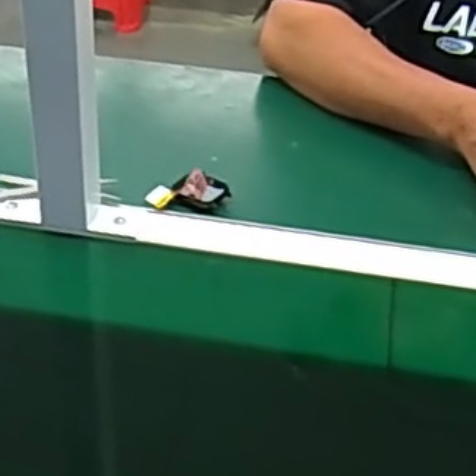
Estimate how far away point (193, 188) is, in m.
0.72
